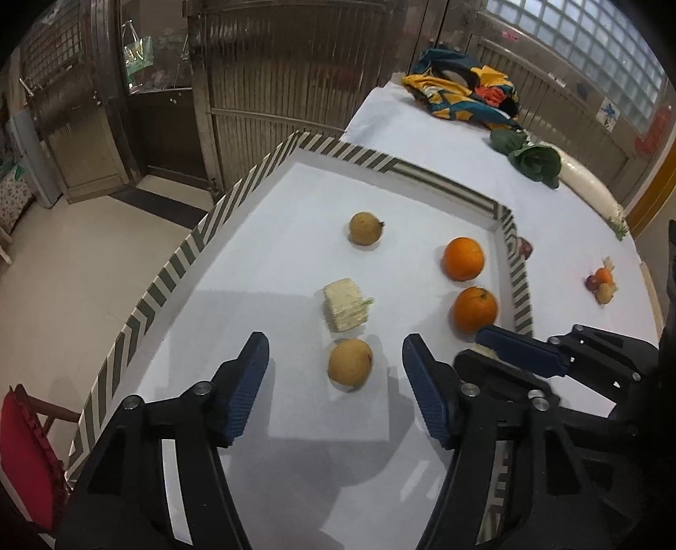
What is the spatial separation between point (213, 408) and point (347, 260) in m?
0.14

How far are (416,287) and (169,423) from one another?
16.9cm

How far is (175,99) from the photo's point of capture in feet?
2.83

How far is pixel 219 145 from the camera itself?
3.061ft

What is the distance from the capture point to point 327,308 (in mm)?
165

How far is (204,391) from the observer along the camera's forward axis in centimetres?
7.3

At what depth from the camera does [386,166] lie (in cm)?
22.4

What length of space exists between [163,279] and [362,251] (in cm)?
13.8

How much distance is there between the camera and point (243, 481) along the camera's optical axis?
10.0cm

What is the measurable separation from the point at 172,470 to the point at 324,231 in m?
0.20

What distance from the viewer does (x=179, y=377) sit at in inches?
4.91

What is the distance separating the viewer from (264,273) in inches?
6.78

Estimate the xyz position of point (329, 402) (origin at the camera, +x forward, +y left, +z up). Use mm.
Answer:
(132, 3, -70)

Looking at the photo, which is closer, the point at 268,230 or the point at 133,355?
the point at 133,355

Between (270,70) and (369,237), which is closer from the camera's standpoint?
(369,237)

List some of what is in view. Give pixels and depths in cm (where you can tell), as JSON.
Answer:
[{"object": "colourful cloth", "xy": [460, 99], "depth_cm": 37.1}, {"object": "white radish", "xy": [585, 186]}, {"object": "red chair", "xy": [20, 461]}, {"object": "green vegetable", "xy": [534, 162], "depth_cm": 34.7}, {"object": "brown round fruit", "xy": [365, 228], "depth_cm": 18.2}]

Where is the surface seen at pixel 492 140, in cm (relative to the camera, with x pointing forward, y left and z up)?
(36.1, -28.7, 24.6)

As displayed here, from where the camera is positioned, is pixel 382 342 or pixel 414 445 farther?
pixel 382 342
